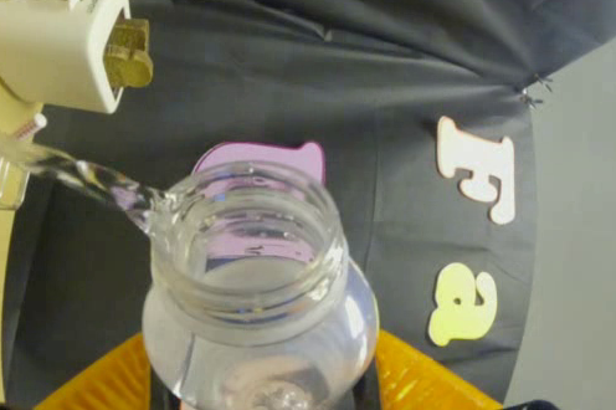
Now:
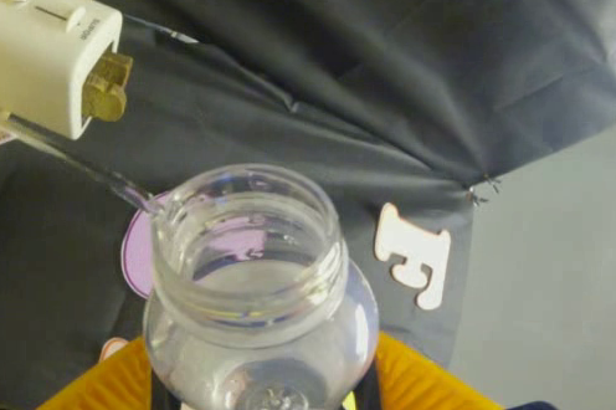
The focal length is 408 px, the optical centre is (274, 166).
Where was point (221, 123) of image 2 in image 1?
[258, 67]
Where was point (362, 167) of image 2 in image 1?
[409, 84]
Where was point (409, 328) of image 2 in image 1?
[487, 246]
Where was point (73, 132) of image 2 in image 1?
[108, 106]
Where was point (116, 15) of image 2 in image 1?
out of view
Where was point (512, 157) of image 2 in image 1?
[559, 54]
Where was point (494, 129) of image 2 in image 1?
[535, 28]
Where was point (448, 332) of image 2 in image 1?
[527, 246]
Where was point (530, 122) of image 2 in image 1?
[570, 17]
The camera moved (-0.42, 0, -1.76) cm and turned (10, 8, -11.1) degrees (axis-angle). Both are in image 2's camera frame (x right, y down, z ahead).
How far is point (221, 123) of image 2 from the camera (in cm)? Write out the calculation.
Same point in image 1: (258, 67)
Lens distortion: too large to triangulate
Depth ~ 99.2 cm
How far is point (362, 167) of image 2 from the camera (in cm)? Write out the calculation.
Same point in image 1: (409, 84)
Lens distortion: too large to triangulate
Depth ~ 113.0 cm
